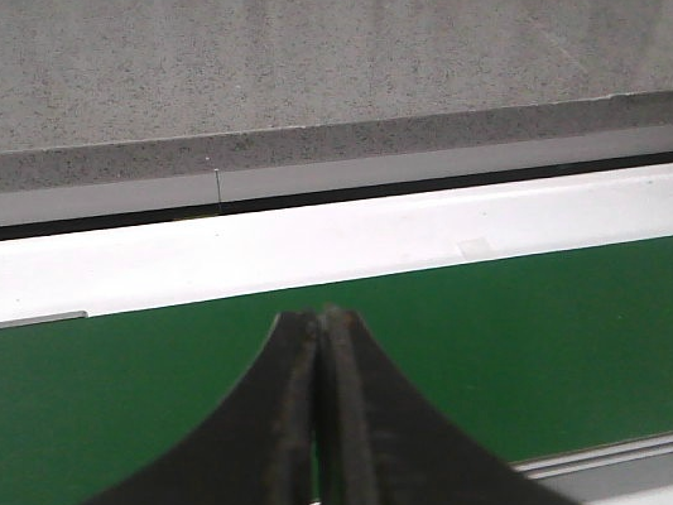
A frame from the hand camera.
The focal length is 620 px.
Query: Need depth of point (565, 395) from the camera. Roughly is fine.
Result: Looks like 15 inches.
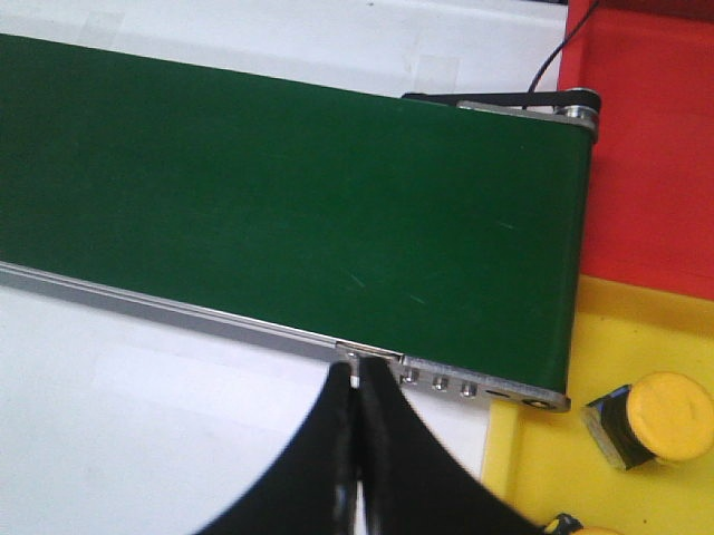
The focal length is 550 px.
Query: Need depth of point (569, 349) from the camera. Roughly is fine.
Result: Looks like 10 inches.
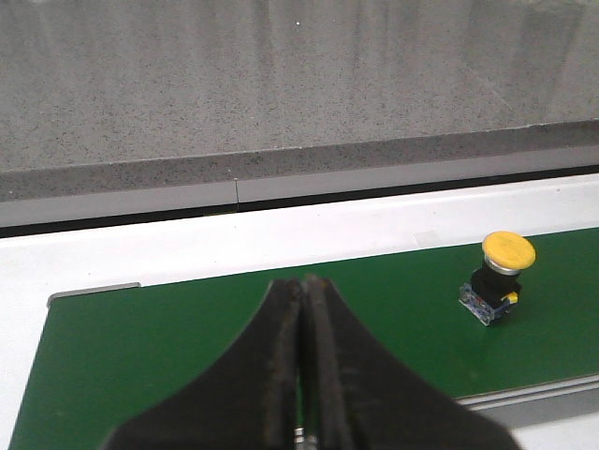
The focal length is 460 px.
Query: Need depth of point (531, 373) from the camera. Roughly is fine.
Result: Looks like 14 inches.
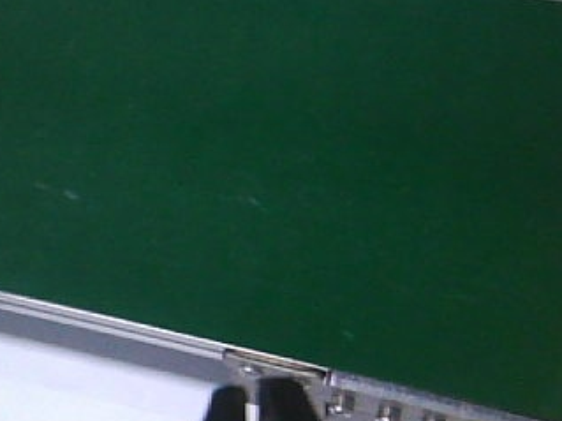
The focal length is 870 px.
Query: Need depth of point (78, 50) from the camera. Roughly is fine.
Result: Looks like 12 inches.
